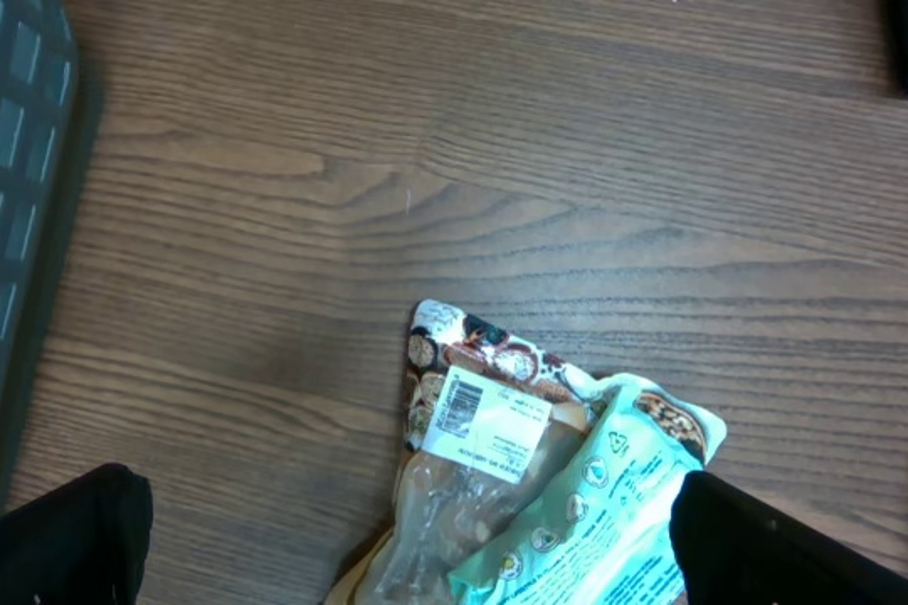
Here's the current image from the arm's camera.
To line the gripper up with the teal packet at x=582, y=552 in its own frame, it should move 7.3 centimetres to the right and 11.6 centimetres down.
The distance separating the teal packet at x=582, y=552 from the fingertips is 16.0 centimetres.
